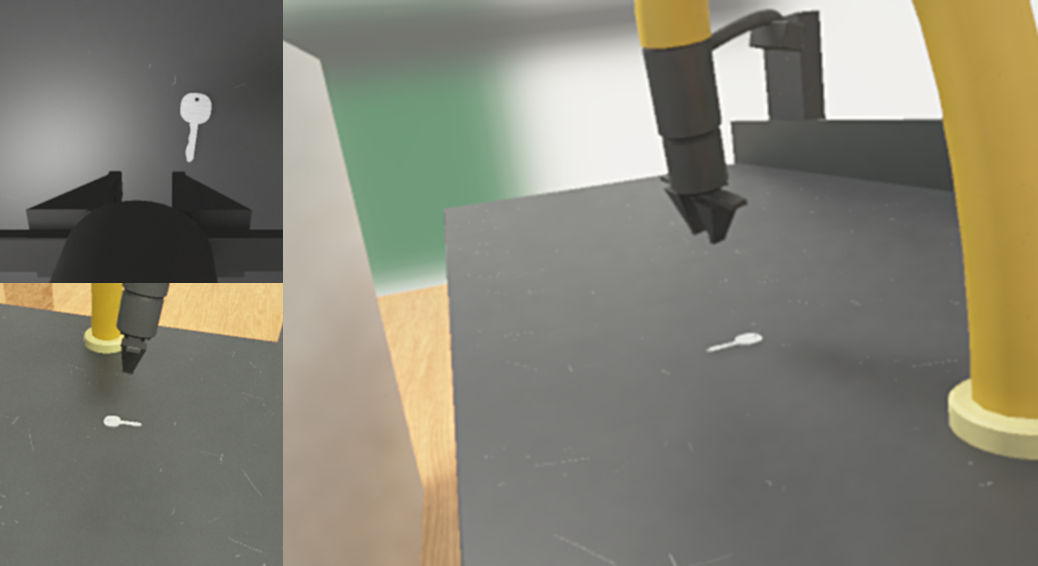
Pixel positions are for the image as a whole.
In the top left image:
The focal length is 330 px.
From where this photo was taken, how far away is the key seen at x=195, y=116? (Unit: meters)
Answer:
I'd estimate 0.268 meters.
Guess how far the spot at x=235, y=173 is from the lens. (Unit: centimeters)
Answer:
27.5 centimeters.
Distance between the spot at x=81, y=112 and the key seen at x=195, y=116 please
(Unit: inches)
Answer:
That's roughly 3.9 inches.
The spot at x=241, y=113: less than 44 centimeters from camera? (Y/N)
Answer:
Y
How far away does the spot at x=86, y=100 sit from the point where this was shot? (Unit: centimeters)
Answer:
It's 29.0 centimeters away.
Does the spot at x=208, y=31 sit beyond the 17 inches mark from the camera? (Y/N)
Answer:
N
